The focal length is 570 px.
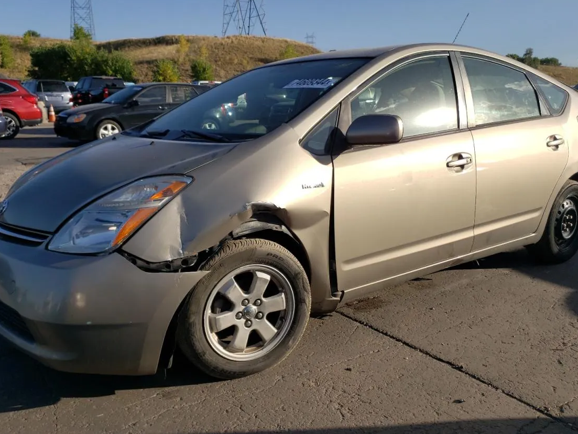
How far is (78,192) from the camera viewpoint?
2.79 m

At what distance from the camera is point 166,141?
3383 millimetres

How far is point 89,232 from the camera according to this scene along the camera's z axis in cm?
257

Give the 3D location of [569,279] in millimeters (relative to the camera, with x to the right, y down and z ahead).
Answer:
(2228, 498, 4585)

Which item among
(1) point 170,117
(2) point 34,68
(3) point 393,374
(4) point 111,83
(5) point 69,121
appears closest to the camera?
(3) point 393,374

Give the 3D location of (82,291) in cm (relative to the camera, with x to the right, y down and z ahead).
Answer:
(-88, 32, 243)

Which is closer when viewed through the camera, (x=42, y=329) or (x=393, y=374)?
(x=42, y=329)

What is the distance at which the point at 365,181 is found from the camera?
3.20 meters

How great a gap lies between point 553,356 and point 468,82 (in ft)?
6.10

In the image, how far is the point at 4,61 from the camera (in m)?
60.9

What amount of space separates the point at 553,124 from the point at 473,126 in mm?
975

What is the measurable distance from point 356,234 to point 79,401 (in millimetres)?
1655

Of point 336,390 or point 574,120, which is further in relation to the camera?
point 574,120

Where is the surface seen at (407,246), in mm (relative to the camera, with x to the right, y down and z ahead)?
(723, 180, 3498)

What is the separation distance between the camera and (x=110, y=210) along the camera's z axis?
103 inches

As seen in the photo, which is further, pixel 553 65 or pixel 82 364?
pixel 553 65

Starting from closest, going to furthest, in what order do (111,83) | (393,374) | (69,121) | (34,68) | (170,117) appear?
1. (393,374)
2. (170,117)
3. (69,121)
4. (111,83)
5. (34,68)

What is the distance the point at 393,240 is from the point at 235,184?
3.59 ft

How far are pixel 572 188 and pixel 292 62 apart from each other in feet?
8.29

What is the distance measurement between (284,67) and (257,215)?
1.55 m

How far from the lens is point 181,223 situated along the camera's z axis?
263 cm

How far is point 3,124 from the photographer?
1213 centimetres

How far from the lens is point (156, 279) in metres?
2.54
